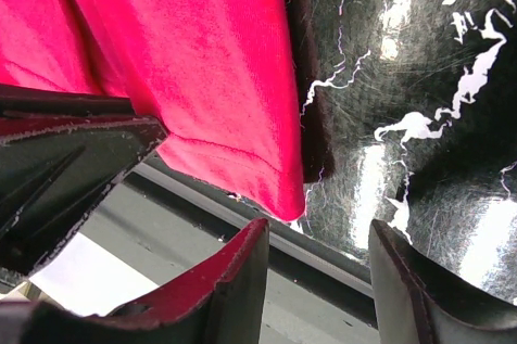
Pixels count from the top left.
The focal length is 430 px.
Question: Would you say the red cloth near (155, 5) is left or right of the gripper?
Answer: The answer is left.

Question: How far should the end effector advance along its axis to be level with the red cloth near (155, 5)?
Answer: 59 mm in the pointing direction.

